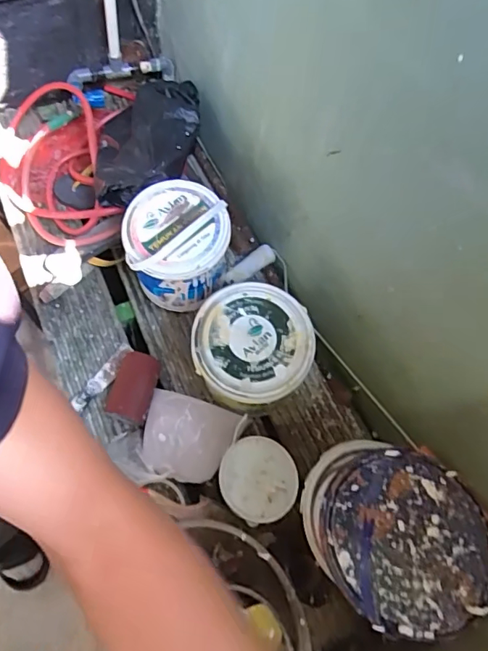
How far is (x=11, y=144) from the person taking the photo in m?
1.039

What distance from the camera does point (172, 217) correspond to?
2.644 feet

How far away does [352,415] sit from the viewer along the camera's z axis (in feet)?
3.058

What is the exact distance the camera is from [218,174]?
3.359 ft

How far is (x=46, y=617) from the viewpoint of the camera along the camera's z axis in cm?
125.8

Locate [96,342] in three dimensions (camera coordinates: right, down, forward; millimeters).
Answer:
(-283, 29, 928)

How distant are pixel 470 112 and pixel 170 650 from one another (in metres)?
0.481

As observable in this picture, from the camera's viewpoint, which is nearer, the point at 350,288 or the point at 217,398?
the point at 350,288

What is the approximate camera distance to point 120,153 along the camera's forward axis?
0.886 m

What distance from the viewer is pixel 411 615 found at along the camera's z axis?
1.705 ft

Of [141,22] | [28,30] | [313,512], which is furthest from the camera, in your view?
[141,22]

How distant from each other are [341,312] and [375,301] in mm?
117

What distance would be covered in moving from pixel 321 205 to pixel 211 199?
0.194m

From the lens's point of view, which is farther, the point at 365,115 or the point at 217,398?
the point at 217,398

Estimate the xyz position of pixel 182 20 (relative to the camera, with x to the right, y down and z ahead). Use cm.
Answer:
(-12.9, -65.2, 95.9)

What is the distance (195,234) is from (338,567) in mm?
477

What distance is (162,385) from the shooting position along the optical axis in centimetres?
93.1

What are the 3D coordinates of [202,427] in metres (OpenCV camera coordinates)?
(-0.069, 0.151, 0.804)

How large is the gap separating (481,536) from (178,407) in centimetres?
44.7

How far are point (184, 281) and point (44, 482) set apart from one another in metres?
0.577

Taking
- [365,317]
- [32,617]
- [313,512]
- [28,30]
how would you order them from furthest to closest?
1. [32,617]
2. [28,30]
3. [365,317]
4. [313,512]

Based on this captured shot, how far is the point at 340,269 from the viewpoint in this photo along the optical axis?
791 mm

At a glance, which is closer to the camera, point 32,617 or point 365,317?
point 365,317
